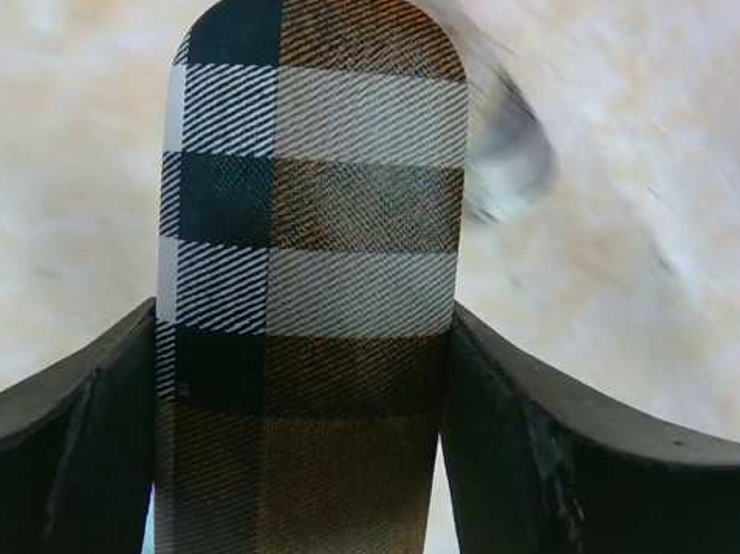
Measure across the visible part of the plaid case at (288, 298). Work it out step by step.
Actual size ≈ 5.7 cm
Opposite edges: (158, 289), (451, 310)
Apparent size = √((451 − 158)² + (310 − 289)²) = 294 px
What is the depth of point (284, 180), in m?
0.107
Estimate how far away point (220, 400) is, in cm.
11.2
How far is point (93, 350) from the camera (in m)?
0.109
